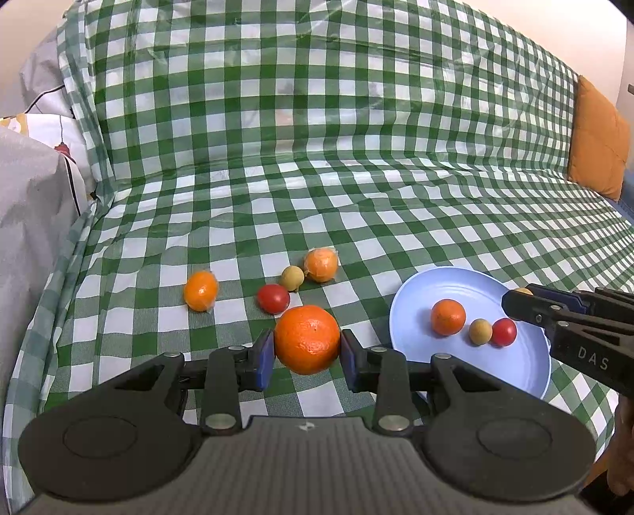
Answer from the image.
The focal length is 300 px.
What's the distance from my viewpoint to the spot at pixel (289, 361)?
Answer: 0.135 m
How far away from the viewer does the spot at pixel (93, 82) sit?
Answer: 0.333 m
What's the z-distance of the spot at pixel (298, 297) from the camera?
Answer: 0.325 m
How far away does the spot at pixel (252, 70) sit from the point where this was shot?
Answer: 0.422 m
